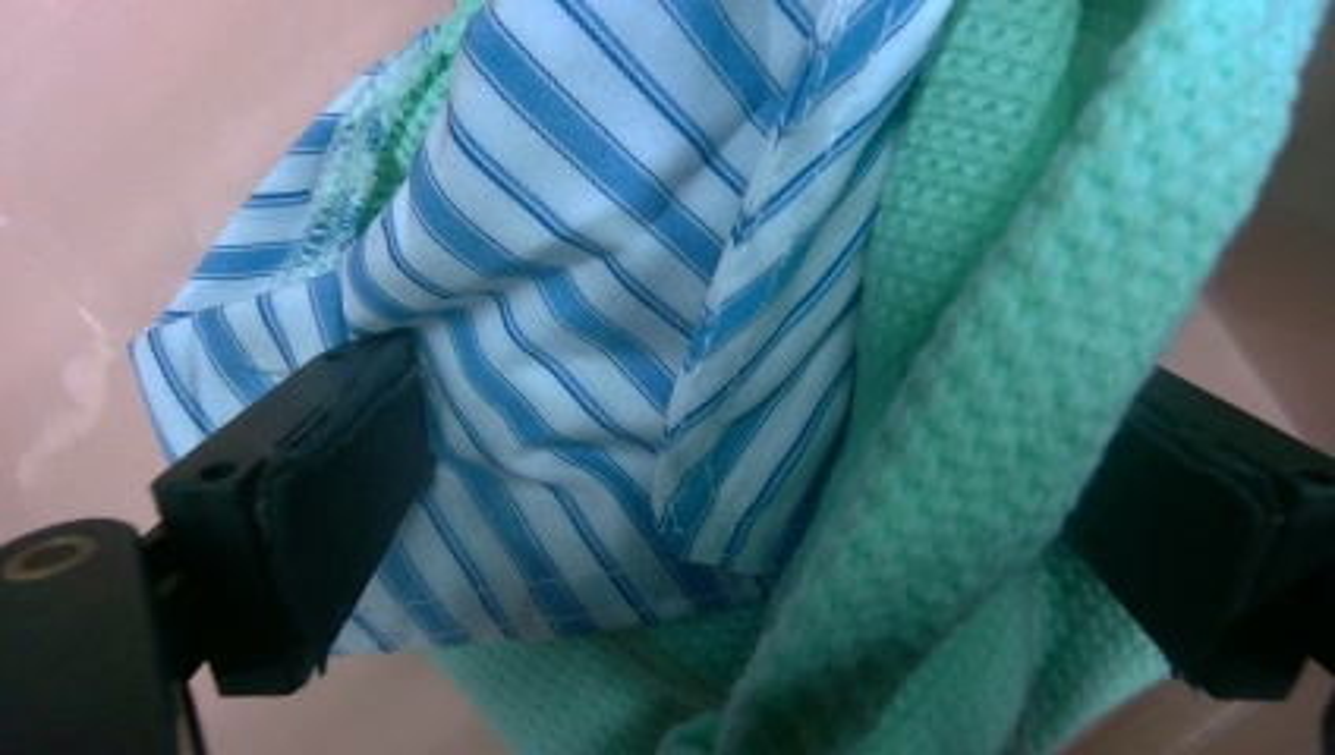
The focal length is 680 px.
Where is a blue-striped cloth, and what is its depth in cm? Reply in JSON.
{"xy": [609, 246], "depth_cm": 8.0}
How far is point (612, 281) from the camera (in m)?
0.083
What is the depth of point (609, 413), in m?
0.083
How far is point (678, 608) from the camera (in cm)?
9.5
